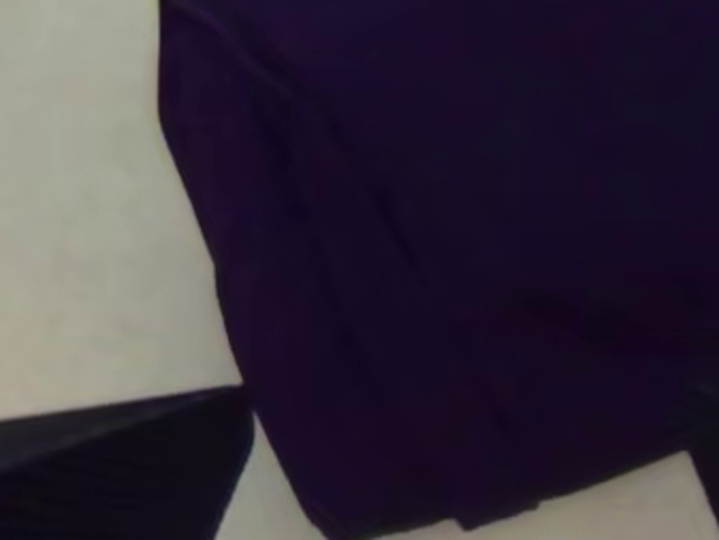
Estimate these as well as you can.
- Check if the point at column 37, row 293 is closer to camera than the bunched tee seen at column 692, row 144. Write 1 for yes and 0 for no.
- 0
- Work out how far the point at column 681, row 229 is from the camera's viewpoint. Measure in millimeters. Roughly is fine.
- The point at column 681, row 229 sits about 185 mm away.
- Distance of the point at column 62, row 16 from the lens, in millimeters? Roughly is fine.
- Roughly 284 mm from the viewpoint.
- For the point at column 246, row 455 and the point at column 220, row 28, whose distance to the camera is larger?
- My answer is the point at column 220, row 28.
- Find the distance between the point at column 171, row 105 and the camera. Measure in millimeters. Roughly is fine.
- Its depth is about 251 mm.
